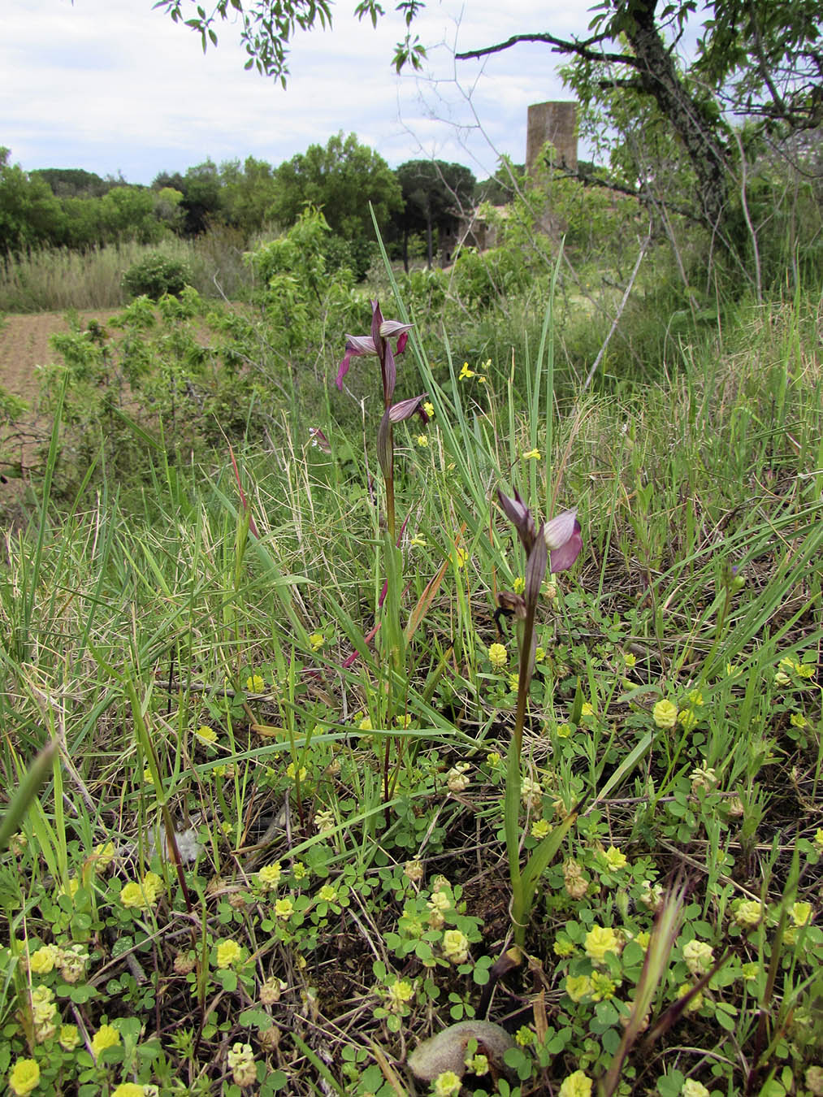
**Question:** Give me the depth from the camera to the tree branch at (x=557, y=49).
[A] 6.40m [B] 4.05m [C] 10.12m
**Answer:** B

